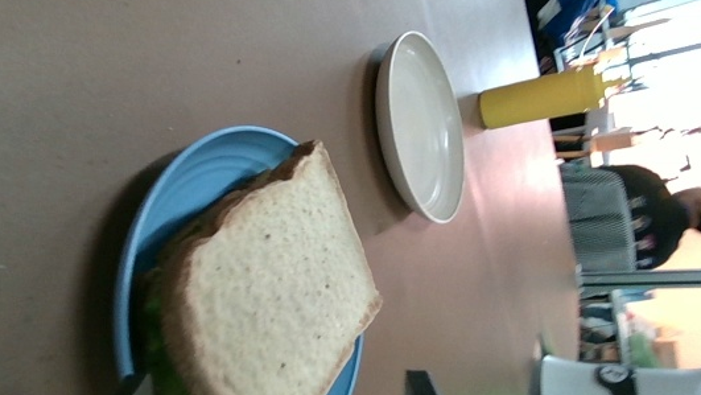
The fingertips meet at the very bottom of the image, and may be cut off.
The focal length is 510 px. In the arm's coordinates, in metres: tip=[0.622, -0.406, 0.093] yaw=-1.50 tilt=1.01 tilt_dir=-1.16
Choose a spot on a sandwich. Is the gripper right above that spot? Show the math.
Sandwich: pixel (271, 297)
Spot straight below the gripper: (87, 369)
Error right in the picture ≈ 0.062 m
Error up in the picture ≈ 0.030 m
Picture right, in the arm's axes = (cos(yaw), sin(yaw)) = (cos(-1.50), sin(-1.50)) = (0.071, -0.997)
Picture up, in the arm's axes = (-sin(yaw), cos(yaw)) = (0.997, 0.071)
Move = error right × picture right + error up × picture up = 0.062 × (0.071, -0.997) + 0.030 × (0.997, 0.071) = (0.034, -0.060) m
New position = tip + move = (0.622, -0.406) + (0.034, -0.060) = (0.656, -0.466) m
Distance to move = √(0.034² + (-0.060)²) = 0.069 m
Lined up (within 0.02 m)? 0.069 ≥ 0.02, so no
